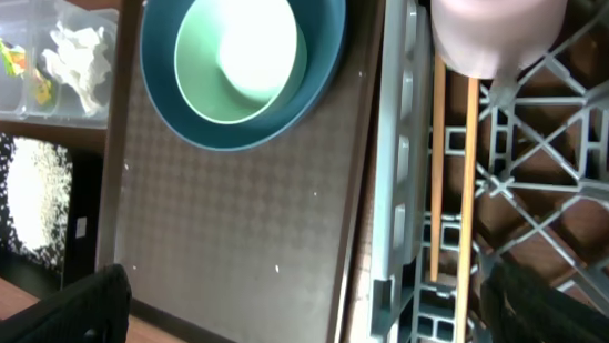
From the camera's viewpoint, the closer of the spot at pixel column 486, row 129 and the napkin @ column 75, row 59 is the spot at pixel column 486, row 129.
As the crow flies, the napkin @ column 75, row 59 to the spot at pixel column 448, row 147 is 40.6 centimetres.
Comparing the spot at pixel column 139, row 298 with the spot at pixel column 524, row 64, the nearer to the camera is the spot at pixel column 524, row 64.
